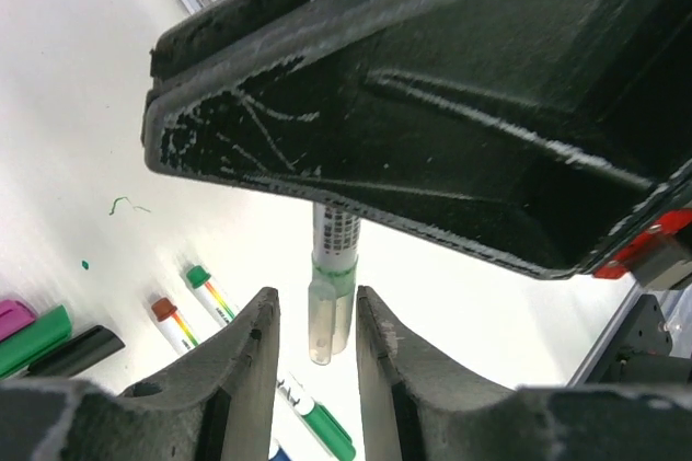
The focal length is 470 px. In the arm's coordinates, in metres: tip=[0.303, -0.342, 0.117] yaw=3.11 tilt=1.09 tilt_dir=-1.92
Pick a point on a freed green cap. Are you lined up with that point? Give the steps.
Freed green cap: at (197, 276)
Where the gripper would land if it went straight down: (214, 297)
Gap right in the image ≈ -0.009 m
Gap up in the image ≈ 0.010 m
Image right, in the arm's axes = (cos(yaw), sin(yaw)) = (cos(3.11), sin(3.11)) = (-1.000, 0.032)
Image up, in the arm's axes = (-sin(yaw), cos(yaw)) = (-0.032, -1.000)
Move = gap right * image right + gap up * image up = -0.009 * (-1.000, 0.032) + 0.010 * (-0.032, -1.000) = (0.009, -0.010) m
Target = tip + move = (0.303, -0.342) + (0.009, -0.010) = (0.312, -0.352) m
Distance to move = sqrt(0.009^2 + (-0.010)^2) = 0.013 m
Lined up (within 0.02 m)? 0.013 < 0.02, so yes
